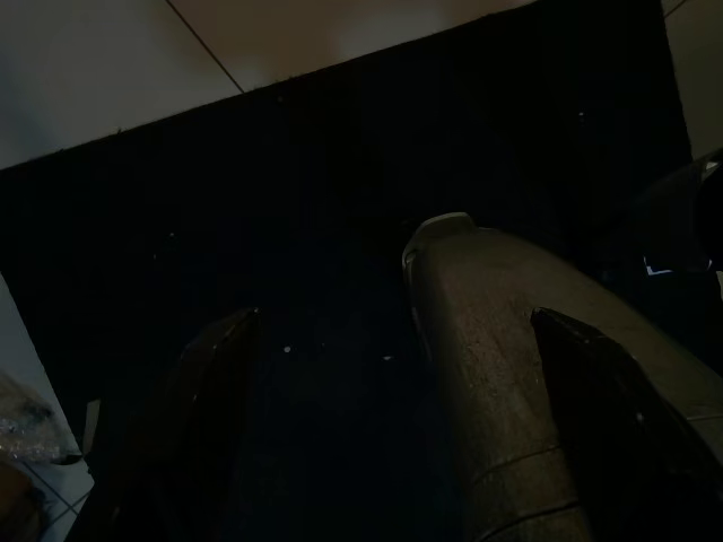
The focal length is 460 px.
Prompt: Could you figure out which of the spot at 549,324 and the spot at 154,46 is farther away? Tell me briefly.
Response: The spot at 154,46, by depth.

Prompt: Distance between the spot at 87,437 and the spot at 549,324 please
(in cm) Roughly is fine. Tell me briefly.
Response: Somewhere around 78 centimeters.

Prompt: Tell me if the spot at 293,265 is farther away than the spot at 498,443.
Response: Yes

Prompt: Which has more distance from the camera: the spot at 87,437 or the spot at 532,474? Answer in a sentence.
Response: It's the spot at 87,437.

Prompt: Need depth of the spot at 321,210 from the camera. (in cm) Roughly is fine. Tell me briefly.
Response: Around 61 centimeters.

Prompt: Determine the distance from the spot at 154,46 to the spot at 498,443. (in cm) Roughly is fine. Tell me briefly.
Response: approx 66 centimeters

